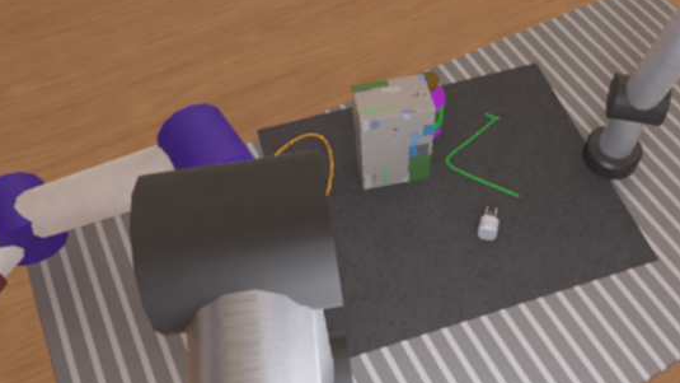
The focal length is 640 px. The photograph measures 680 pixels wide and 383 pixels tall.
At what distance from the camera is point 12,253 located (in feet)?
2.64

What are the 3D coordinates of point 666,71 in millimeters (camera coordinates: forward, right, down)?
(722, 384, -140)

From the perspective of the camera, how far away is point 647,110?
825 mm

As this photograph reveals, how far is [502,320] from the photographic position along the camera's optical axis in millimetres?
843

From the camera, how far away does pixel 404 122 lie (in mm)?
850

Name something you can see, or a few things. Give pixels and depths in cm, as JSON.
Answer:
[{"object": "charger", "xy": [488, 225], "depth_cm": 88.2}, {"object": "box", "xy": [393, 130], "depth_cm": 86.0}]

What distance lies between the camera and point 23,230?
0.79 meters

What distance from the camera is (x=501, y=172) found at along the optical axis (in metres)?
0.97

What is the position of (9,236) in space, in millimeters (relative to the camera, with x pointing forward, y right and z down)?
(788, -381, 51)

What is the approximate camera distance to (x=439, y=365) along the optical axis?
0.82 metres

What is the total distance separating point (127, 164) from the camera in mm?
725
